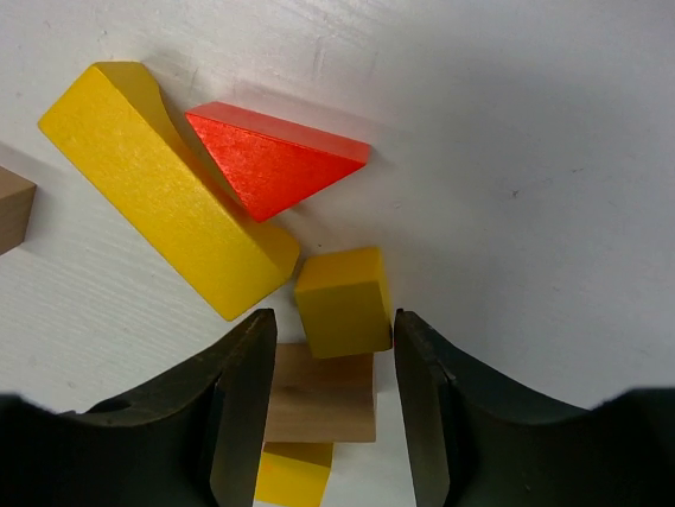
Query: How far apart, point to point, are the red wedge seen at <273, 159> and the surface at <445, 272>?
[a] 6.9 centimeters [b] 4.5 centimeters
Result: a
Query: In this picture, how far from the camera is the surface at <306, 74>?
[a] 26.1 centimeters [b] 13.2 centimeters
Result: b
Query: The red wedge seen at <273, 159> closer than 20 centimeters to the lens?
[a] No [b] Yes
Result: b
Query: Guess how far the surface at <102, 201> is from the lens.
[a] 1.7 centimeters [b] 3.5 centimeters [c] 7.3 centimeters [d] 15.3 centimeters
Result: d
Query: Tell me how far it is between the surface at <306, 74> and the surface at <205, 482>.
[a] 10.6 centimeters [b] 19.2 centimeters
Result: a
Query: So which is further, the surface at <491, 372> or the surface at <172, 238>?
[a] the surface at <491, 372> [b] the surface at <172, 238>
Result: b
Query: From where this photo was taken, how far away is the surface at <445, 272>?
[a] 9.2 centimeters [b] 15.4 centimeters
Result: b
